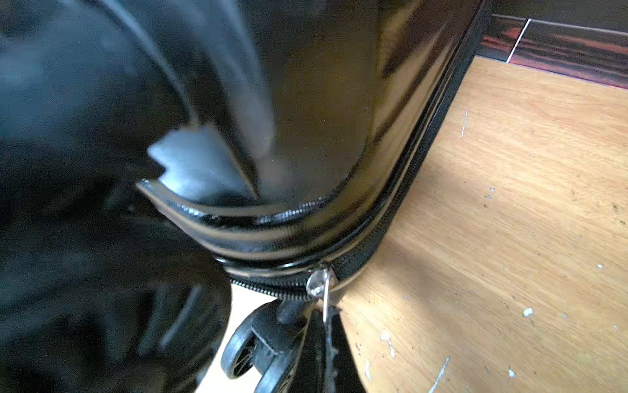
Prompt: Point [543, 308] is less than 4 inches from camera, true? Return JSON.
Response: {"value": false}

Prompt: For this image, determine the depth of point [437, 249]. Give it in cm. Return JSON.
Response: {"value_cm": 20.5}

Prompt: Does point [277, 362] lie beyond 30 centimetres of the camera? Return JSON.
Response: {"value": false}

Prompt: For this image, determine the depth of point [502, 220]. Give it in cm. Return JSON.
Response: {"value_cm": 21.2}

